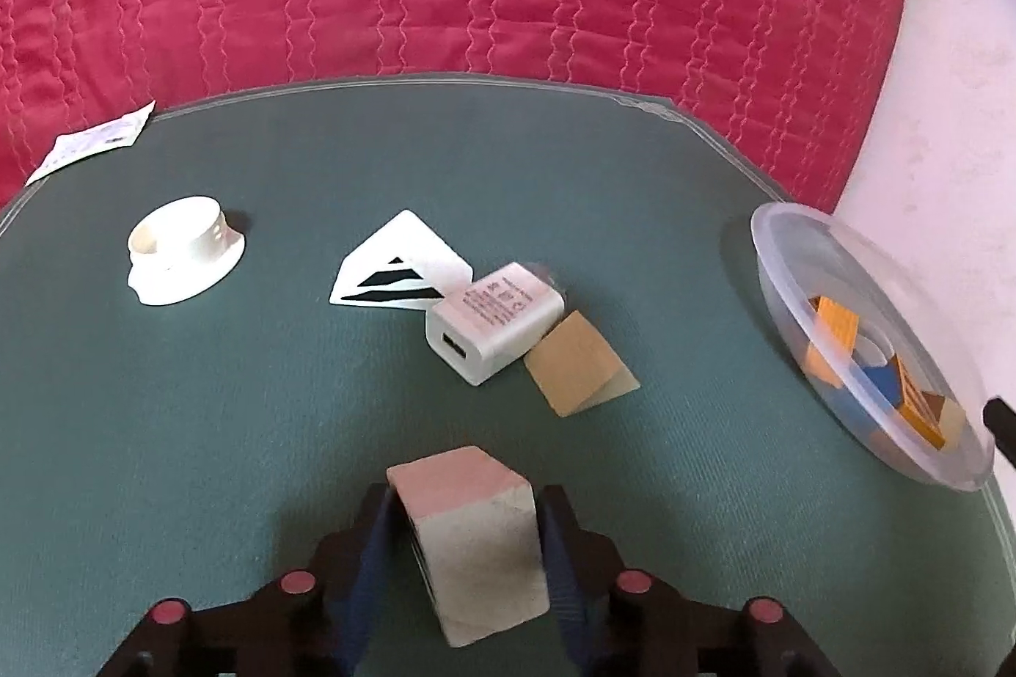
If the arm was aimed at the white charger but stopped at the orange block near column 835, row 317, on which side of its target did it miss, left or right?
Right
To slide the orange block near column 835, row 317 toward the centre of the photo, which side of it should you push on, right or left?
Right
